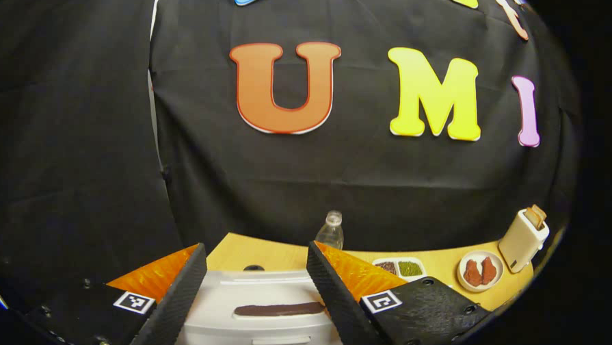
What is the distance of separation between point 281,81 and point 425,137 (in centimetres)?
44.5

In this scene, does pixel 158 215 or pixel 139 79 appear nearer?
pixel 139 79

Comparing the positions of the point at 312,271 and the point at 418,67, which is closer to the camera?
the point at 312,271

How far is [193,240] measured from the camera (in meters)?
0.712

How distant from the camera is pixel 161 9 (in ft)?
1.367

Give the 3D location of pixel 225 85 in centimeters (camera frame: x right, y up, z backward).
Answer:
(-22.1, 28.0, -54.6)

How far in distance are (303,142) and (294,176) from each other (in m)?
0.113

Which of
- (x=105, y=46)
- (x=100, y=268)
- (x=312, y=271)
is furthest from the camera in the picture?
(x=100, y=268)

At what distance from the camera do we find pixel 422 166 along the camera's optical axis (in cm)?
58.4

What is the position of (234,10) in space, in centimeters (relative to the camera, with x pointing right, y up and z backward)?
(-19.0, 56.1, -46.8)

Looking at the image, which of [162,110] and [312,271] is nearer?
[312,271]

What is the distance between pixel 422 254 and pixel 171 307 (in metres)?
0.652

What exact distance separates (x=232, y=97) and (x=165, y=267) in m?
0.564

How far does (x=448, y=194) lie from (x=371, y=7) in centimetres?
67.0

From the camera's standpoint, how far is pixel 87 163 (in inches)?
13.96

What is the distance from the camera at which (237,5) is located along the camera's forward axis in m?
0.461

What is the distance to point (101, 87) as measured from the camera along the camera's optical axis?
34.4 centimetres

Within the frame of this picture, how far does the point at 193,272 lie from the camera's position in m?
0.108

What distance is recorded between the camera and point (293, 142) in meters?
0.581

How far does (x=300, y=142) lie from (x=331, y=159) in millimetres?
101

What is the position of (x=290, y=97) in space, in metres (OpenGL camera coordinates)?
(-0.037, 0.227, -0.554)

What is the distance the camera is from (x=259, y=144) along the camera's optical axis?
0.584 m

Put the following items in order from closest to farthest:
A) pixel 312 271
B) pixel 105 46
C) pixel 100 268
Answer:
pixel 312 271 → pixel 105 46 → pixel 100 268
